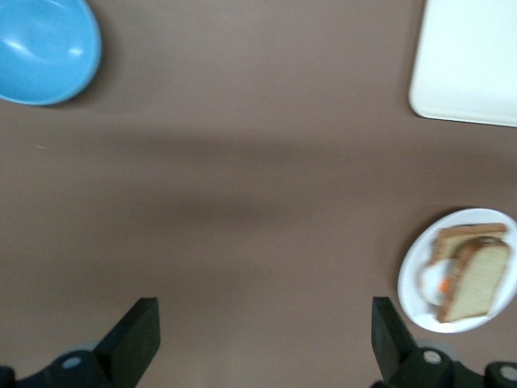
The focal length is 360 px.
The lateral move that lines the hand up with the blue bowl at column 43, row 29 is ten inches to the left.
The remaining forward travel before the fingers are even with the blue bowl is nine inches.
